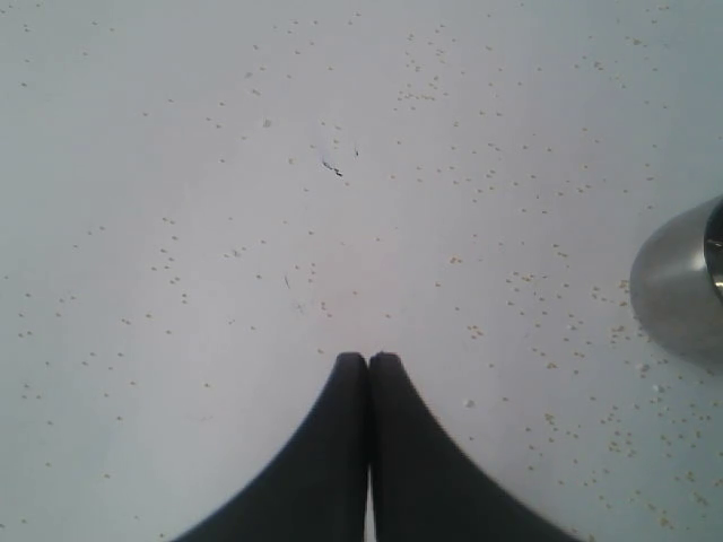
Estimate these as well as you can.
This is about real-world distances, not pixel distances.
[request] So how far is the point at (674, 281) from the point at (238, 44)?
[reply] Straight line: 271 mm.
[request] I'd like the distance from the camera to the point at (304, 433).
[reply] 84 mm from the camera.
[request] Which object, the point at (238, 44) or the point at (445, 356), has more distance to the camera?
[reply] The point at (238, 44) is deeper.
[request] Is the point at (384, 215) out past 130 mm from the camera?
[reply] Yes.
